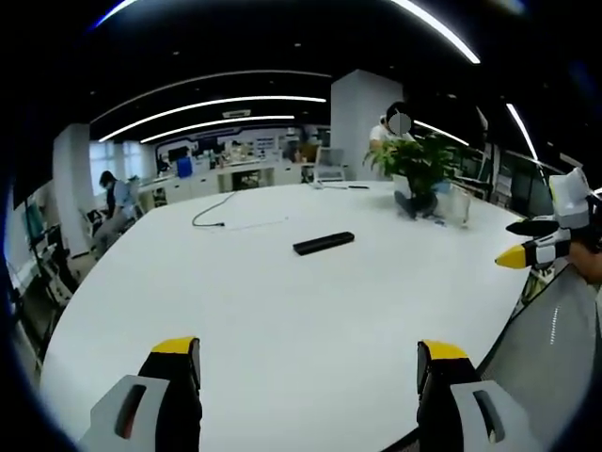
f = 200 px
If I'm looking through this camera, how far away is point <314, 234>?
a: 6.4 inches
b: 19.8 inches
c: 11.3 inches
d: 34.8 inches
b: 19.8 inches
Need depth of point <187, 135> from the camera.
a: 137.8 inches
b: 72.4 inches
a: 137.8 inches
How far is point <153, 300> to point <169, 167>?
a: 158.1 inches
b: 103.1 inches
a: 158.1 inches
Is point <169, 167> nearer the camera than point <462, 306>, or is it the reverse?
a: point <462, 306>
b: point <169, 167>
a: point <462, 306>
